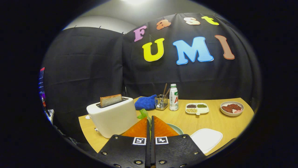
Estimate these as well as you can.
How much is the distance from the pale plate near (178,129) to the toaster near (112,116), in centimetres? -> ~26.8 centimetres
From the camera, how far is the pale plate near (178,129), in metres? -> ~0.256 metres
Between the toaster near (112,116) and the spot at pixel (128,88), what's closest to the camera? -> The toaster near (112,116)
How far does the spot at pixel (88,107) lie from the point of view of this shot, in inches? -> ~9.1 inches
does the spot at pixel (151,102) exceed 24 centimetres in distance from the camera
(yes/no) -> Yes
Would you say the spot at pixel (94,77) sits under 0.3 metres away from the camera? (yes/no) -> No
